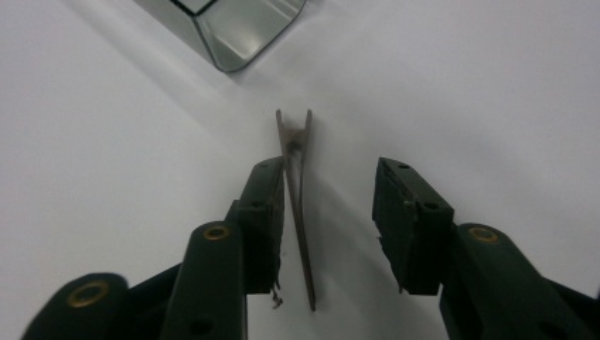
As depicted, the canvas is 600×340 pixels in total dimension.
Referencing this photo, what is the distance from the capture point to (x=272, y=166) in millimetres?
95

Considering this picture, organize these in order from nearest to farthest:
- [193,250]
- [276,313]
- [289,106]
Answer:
[193,250] < [276,313] < [289,106]

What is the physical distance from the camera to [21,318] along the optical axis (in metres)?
0.121

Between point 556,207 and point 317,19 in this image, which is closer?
point 556,207

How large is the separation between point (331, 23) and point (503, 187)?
0.363 feet

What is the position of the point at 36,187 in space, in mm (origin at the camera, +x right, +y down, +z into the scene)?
(-116, 8, 135)

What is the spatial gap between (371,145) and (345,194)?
0.026 m

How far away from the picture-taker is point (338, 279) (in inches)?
4.84

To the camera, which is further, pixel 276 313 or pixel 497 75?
pixel 497 75

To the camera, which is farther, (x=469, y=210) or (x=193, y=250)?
(x=469, y=210)

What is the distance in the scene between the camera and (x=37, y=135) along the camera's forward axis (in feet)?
0.464

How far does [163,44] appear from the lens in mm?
153

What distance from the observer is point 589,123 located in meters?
0.139

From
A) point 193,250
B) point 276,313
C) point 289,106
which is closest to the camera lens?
point 193,250

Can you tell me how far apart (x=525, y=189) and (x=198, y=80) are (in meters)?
0.155

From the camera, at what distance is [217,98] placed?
0.145m

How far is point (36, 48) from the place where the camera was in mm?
154

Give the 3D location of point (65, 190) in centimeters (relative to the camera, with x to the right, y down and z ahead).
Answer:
(-10.3, 0.9, 13.4)

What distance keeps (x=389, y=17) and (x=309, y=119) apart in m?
0.070

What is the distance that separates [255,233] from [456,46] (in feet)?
0.458

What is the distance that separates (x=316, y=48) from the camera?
5.94 inches

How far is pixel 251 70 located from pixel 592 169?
0.159 m

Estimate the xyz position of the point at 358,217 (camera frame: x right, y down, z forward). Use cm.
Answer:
(2.5, 2.0, 12.9)
